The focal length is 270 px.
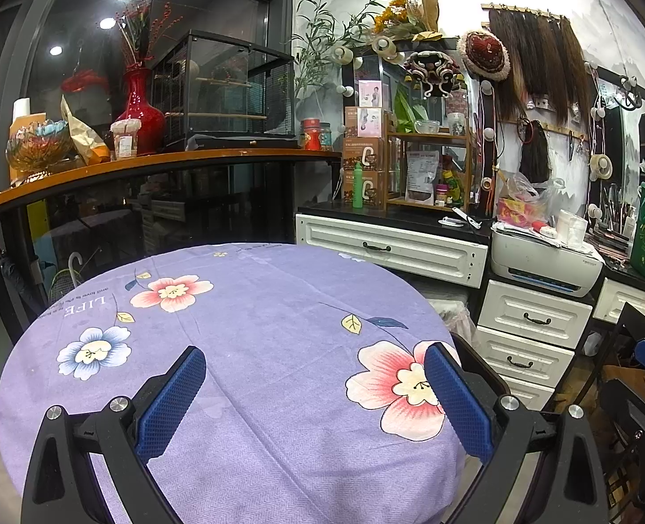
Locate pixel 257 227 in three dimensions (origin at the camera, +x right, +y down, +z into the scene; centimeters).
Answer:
(-43.8, -23.8, 181.1)

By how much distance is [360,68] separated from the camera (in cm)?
115.2

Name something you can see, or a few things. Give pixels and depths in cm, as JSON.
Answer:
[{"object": "red vase", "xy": [138, 113], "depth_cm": 74.2}, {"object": "purple flowered cloth", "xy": [243, 335], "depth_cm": 35.3}]

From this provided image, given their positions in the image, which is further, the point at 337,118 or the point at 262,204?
the point at 262,204

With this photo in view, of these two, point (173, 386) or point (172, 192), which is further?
point (172, 192)

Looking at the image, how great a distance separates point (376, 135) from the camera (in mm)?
1122

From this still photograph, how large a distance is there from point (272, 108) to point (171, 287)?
1315mm

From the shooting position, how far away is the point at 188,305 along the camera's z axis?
1.382 feet

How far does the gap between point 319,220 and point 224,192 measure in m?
1.341

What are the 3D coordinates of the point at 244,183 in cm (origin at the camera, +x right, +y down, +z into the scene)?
(-60.4, -61.1, 199.7)

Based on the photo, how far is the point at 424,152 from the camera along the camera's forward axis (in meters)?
0.999

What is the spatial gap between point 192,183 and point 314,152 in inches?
51.49

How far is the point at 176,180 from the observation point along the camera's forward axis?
6.796 feet

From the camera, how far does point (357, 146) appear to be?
118.3 cm

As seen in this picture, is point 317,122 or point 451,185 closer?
point 451,185

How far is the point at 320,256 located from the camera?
0.645 m

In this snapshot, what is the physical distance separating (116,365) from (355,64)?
1536 millimetres

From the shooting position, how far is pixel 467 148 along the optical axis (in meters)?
0.824
